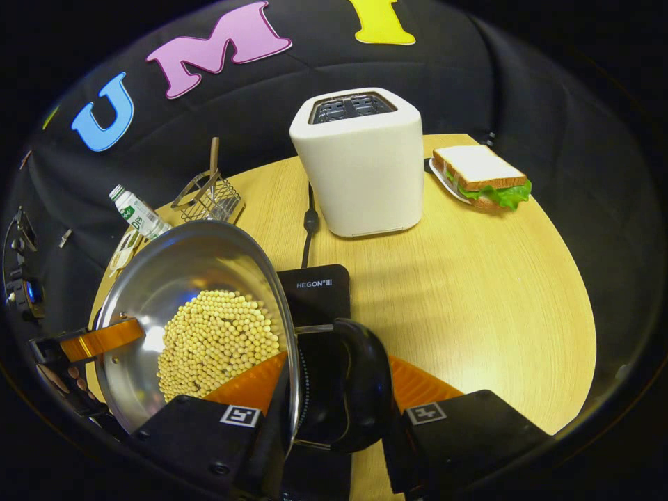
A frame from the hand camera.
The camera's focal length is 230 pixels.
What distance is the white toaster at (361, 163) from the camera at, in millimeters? 183 mm
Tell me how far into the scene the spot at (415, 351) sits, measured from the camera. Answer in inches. 7.2 in
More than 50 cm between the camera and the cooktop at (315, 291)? No
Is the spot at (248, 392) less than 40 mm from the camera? No
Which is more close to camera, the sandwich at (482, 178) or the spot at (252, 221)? The sandwich at (482, 178)
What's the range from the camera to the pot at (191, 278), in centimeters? 20.5 cm
